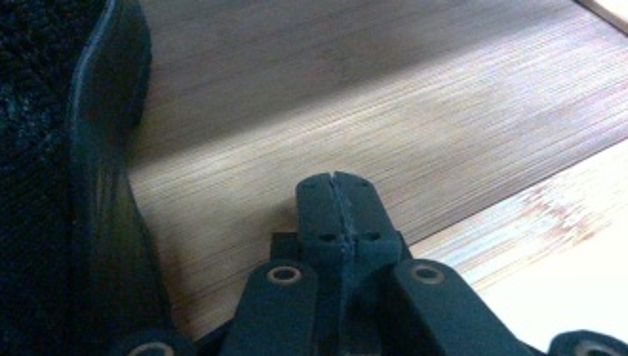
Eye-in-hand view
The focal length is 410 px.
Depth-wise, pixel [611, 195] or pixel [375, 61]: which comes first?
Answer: Pixel [611, 195]
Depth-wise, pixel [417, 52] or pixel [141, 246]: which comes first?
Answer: Pixel [141, 246]
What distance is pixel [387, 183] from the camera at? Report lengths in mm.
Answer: 123 millimetres
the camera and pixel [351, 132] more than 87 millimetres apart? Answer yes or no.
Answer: Yes
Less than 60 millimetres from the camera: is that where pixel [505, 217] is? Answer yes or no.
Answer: No
